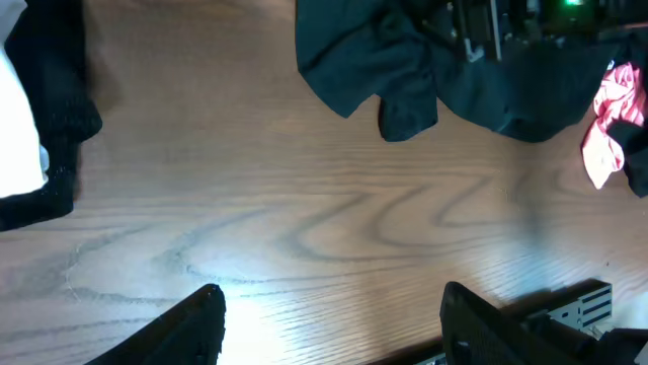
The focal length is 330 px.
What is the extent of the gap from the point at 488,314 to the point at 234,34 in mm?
307

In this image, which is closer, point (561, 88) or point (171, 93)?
point (171, 93)

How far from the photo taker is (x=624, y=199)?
593 millimetres

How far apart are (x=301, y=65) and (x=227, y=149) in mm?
111

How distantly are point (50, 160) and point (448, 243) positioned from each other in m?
0.408

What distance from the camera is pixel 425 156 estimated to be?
0.400 meters

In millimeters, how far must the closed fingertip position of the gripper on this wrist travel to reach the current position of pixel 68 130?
205

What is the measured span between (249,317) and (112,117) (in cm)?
21.9

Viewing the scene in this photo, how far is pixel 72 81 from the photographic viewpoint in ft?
0.664

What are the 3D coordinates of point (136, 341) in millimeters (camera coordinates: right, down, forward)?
(-36, 30, 61)

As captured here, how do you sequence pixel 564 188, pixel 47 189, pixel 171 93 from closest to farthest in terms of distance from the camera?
pixel 47 189 → pixel 171 93 → pixel 564 188

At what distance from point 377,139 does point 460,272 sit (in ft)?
0.711

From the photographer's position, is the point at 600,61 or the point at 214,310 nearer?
the point at 214,310

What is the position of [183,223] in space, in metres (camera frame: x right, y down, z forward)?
(-0.128, 0.036, 0.294)

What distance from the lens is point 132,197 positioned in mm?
276

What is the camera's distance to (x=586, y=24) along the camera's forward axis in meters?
0.214

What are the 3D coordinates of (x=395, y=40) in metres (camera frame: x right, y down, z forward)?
(0.073, -0.152, 0.349)

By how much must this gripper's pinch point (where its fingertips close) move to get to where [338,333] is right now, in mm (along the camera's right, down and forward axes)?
(15, 133, 270)

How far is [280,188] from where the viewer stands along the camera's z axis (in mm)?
328

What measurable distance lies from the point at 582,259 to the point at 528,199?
0.185 metres

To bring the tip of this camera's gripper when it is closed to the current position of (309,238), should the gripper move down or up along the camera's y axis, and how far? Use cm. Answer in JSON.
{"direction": "down", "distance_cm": 2.4}

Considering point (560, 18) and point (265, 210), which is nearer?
point (560, 18)

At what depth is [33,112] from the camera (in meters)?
0.182

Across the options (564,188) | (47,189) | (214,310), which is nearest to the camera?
(214,310)

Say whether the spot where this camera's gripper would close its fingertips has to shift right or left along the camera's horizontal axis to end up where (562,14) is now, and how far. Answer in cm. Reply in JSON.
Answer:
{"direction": "right", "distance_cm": 16.1}

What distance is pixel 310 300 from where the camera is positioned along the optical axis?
349 millimetres

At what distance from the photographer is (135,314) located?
282 millimetres
